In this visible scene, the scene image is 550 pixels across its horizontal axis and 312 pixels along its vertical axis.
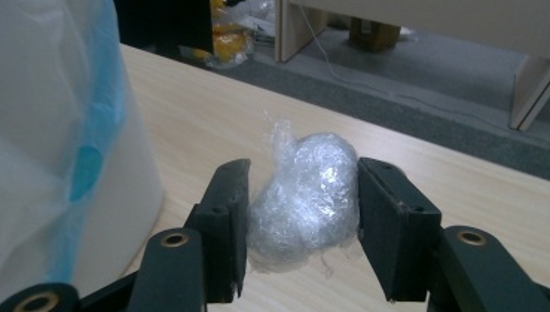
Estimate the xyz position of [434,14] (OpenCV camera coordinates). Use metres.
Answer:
(0.635, -0.564, 1.286)

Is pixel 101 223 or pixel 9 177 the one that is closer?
pixel 9 177

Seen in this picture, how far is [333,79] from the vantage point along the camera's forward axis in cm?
168.0

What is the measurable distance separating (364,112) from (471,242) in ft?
4.91

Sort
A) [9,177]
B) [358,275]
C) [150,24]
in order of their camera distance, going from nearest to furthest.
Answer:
[9,177] → [358,275] → [150,24]

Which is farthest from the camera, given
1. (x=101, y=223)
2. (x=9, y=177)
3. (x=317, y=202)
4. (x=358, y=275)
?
(x=358, y=275)

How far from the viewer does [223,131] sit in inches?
15.82

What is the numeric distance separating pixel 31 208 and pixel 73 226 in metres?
0.03

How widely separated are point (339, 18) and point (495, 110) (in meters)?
1.04

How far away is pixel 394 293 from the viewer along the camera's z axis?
0.08 meters

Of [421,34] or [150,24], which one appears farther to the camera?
[421,34]

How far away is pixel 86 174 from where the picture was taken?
189 millimetres

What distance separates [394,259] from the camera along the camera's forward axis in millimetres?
76

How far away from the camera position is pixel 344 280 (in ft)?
0.89

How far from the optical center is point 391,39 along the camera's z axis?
1883mm

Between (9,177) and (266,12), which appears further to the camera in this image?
(266,12)

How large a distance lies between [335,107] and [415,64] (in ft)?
2.06

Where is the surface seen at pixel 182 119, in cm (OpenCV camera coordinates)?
(-12.0, -4.7, 41.7)

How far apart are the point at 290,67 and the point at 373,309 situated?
161.2 cm

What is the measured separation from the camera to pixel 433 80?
167.9 centimetres

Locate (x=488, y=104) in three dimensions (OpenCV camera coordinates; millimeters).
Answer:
(1017, -244, 1539)

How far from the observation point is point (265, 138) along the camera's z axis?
1.288 ft

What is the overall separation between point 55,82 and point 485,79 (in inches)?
77.90
